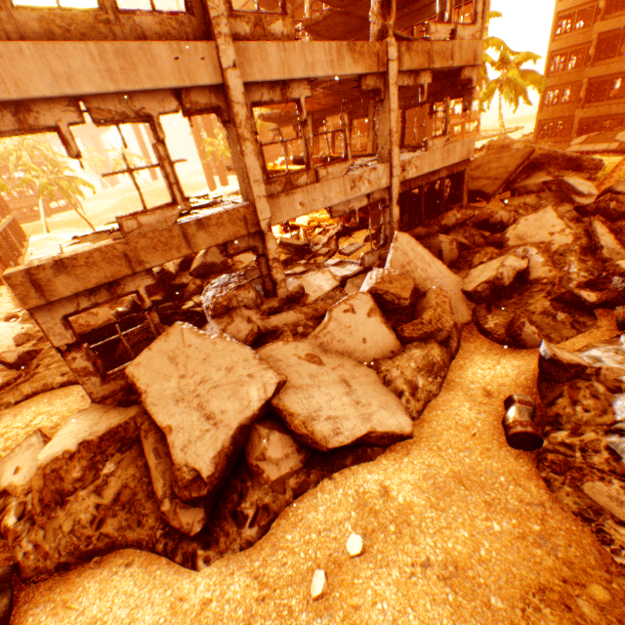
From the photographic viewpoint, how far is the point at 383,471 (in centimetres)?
523

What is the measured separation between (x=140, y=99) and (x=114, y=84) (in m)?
0.42

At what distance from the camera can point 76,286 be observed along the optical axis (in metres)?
5.81

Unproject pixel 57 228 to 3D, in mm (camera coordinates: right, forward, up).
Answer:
(-41242, 50469, 13642)

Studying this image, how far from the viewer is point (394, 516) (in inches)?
183

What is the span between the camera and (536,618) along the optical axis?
3.68 metres

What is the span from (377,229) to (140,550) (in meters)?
13.2

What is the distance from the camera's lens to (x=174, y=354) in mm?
6203

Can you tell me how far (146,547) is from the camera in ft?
17.2

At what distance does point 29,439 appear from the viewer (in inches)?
279

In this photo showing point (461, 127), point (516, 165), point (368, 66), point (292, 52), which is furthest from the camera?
point (461, 127)

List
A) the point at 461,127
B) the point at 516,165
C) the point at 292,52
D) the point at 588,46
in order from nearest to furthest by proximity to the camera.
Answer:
the point at 292,52
the point at 516,165
the point at 588,46
the point at 461,127

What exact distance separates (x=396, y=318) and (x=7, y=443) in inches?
389

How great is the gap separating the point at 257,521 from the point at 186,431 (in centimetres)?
186

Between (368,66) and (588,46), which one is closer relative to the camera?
(368,66)

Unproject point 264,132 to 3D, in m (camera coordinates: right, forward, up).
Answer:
(-10.55, 68.19, 39.31)

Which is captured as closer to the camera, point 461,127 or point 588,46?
point 588,46

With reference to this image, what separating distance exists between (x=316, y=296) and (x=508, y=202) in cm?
1141

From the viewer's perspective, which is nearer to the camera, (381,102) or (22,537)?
(22,537)

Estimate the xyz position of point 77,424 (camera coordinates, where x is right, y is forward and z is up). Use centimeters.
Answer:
(-491, 654, -234)

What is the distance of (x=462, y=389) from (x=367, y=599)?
4465 mm

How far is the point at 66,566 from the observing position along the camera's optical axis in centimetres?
534

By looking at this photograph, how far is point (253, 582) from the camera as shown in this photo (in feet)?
14.5
